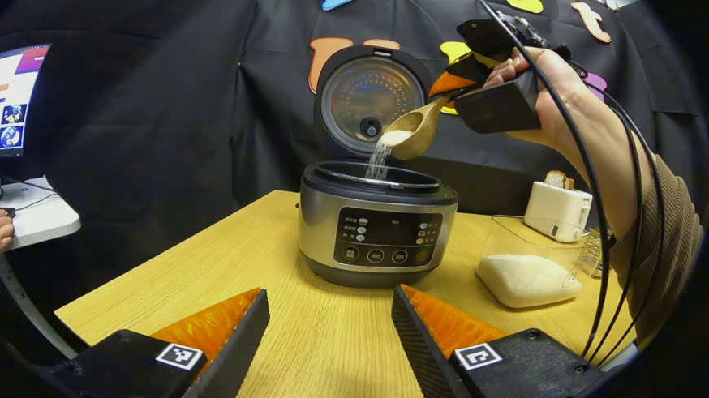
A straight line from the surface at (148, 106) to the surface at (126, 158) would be 18cm long.
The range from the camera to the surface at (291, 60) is 73cm.
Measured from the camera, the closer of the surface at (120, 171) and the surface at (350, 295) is the surface at (350, 295).
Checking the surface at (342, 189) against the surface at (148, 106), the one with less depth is the surface at (342, 189).
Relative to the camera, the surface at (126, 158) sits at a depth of 50cm.
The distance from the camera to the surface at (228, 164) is 80cm.
